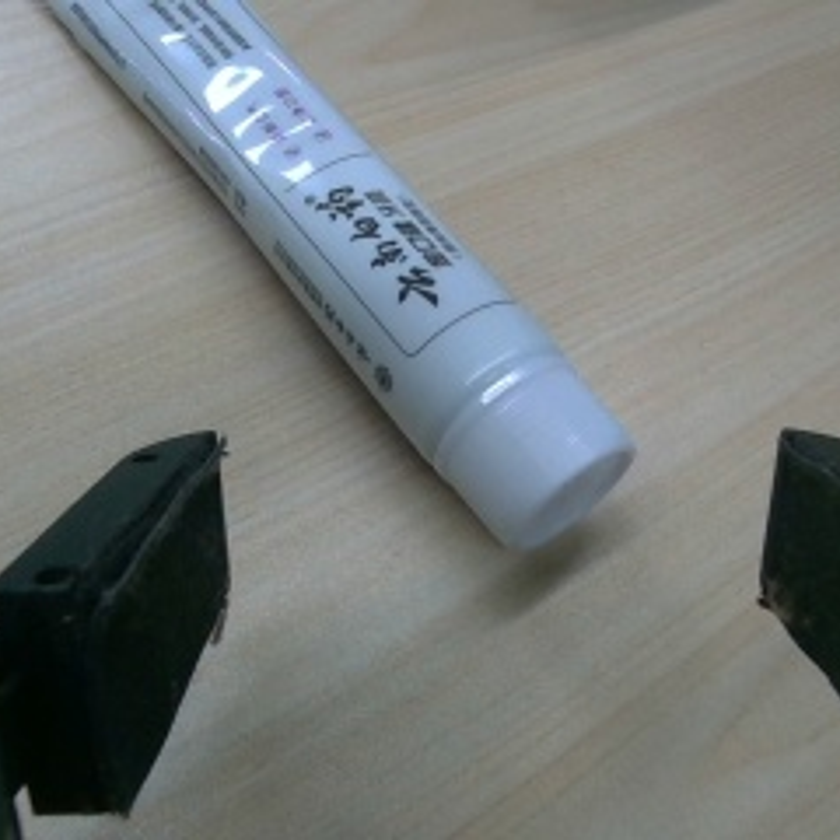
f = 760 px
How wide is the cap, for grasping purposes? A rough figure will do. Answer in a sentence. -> It's about 26 millimetres across.
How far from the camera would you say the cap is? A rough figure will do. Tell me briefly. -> 115 millimetres or so.
